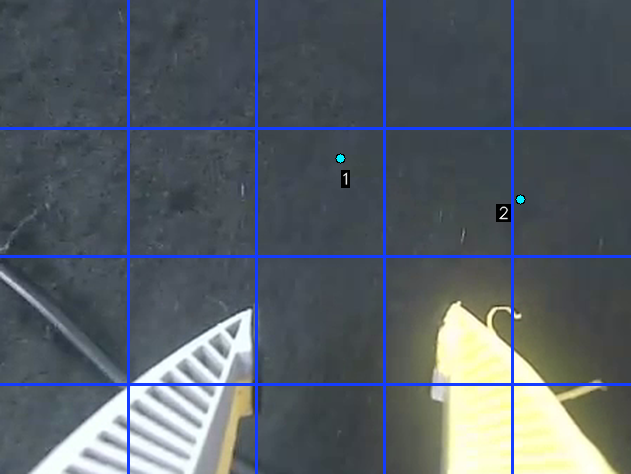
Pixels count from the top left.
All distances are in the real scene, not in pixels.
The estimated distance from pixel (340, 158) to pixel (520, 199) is 0.060 metres.
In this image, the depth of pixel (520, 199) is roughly 0.208 metres.
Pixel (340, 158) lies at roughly 0.207 metres from the camera.
